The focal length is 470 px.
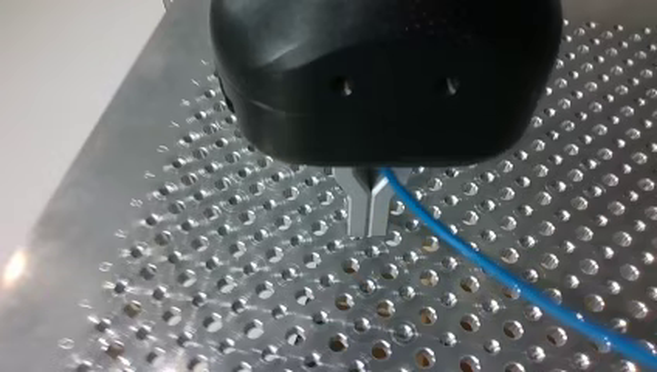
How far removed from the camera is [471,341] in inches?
8.66

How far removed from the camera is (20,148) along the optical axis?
0.294m

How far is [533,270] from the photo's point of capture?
0.788ft

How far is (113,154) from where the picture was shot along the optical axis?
282 mm

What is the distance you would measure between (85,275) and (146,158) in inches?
3.02

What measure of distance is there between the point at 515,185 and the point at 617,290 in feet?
0.243

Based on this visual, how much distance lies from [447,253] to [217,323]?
4.74 inches

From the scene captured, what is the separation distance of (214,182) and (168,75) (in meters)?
0.101

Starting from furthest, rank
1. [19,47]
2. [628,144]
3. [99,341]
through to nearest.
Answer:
[19,47] > [628,144] > [99,341]

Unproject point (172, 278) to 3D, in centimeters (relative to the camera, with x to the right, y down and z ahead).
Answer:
(-8.1, 3.9, 23.7)

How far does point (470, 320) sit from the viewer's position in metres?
0.229

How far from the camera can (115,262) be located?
0.793ft

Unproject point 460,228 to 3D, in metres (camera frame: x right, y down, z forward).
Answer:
(0.069, 0.015, 0.254)

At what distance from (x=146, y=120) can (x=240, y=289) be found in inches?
5.31

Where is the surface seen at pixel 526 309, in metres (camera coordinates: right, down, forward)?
(0.093, 0.053, 0.229)

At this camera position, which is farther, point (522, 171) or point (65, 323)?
point (522, 171)

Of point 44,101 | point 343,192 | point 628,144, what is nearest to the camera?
point 343,192

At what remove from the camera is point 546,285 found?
0.773 feet

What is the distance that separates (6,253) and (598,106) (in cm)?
35.9

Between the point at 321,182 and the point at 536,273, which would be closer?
the point at 536,273

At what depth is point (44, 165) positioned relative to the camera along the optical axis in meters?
0.284

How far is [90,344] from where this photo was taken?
218mm

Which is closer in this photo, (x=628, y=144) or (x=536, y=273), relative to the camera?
(x=536, y=273)
